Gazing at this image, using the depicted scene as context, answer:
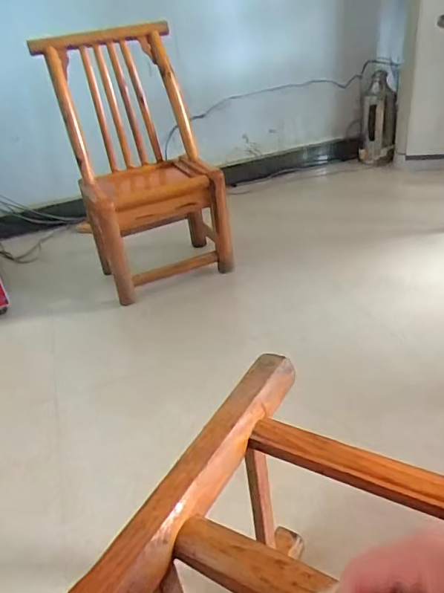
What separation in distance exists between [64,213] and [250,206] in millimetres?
734

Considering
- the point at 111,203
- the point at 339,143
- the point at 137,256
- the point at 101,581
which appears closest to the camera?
the point at 101,581

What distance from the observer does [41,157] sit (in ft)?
5.778

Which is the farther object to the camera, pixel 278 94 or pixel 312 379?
pixel 278 94

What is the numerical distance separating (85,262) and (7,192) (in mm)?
441

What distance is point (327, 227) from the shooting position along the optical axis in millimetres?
1482

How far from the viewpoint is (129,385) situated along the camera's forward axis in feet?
3.469

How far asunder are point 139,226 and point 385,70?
124.2 cm

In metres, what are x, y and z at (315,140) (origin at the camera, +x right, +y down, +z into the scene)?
(0.399, -0.665, 2.019)

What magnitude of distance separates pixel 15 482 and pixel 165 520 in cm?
61.1

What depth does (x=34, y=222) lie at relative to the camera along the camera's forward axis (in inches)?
70.23

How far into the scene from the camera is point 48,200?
183.6 cm

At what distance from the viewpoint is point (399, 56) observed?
2147 mm

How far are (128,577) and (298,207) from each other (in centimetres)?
143.2

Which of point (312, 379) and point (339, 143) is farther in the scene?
point (339, 143)

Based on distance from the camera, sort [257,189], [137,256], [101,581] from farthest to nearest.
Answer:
1. [257,189]
2. [137,256]
3. [101,581]

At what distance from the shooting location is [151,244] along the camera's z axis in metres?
1.565

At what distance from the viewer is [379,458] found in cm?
41.1

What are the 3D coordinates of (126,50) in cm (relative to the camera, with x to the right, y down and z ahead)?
(-26.1, -67.3, 129.4)

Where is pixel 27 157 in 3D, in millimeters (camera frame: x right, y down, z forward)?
(-717, -514, 1742)

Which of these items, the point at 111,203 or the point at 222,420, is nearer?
the point at 222,420

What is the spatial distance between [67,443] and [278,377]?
1.923 feet

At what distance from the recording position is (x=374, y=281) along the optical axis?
4.128 ft
